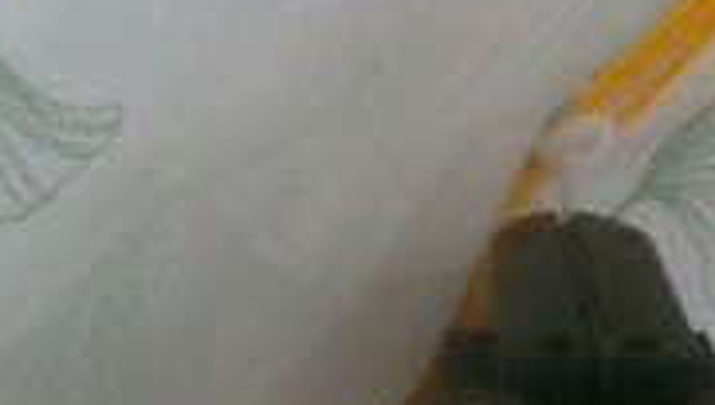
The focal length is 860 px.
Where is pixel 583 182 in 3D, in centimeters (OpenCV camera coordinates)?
(4.0, -0.3, 14.7)

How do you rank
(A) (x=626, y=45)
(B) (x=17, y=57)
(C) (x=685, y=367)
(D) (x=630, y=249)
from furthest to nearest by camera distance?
(A) (x=626, y=45) > (B) (x=17, y=57) > (D) (x=630, y=249) > (C) (x=685, y=367)

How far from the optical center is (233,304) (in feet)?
0.428

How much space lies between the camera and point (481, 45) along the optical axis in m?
0.139

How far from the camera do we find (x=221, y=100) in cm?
13.5

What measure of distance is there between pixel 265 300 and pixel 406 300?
0.070 feet

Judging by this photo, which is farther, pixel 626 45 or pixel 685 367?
pixel 626 45

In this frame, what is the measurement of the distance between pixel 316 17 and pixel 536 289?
7.1 cm

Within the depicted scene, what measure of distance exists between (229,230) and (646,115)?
80 millimetres

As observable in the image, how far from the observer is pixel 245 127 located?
0.136 meters

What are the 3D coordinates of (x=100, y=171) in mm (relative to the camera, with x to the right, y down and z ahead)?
(-36, -4, 128)

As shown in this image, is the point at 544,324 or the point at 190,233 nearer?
the point at 544,324

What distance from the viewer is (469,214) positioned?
0.441 feet

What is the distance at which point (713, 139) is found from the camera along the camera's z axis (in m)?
0.162

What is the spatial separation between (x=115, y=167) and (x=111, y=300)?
1.9cm

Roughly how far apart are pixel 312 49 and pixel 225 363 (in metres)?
0.052

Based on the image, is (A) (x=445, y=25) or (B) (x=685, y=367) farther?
(A) (x=445, y=25)

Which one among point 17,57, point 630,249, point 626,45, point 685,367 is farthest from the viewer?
point 626,45

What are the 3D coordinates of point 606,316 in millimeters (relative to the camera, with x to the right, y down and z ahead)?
(25, 11, 82)

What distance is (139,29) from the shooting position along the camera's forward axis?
13.3 cm

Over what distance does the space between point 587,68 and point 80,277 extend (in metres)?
0.091

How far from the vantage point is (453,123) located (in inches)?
5.32

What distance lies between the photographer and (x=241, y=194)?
0.438 feet
